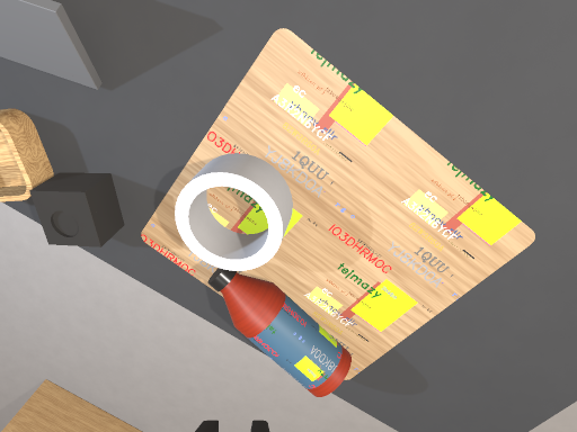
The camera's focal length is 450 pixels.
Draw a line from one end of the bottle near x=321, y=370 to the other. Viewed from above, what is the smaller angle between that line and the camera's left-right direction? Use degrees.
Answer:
44°
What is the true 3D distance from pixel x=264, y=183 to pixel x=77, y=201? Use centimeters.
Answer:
18.7 centimetres
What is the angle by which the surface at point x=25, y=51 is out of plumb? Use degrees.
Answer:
49°
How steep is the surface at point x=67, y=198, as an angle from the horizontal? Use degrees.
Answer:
1°
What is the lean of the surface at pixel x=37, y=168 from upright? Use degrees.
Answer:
0°
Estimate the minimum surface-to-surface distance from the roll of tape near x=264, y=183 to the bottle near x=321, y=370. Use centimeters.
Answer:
0.7 centimetres
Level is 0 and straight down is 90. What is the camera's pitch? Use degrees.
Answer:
60°
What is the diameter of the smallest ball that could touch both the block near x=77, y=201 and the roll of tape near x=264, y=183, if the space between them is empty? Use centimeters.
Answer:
8.8 centimetres
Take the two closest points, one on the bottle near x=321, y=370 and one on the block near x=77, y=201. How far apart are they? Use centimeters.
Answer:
11.1 centimetres
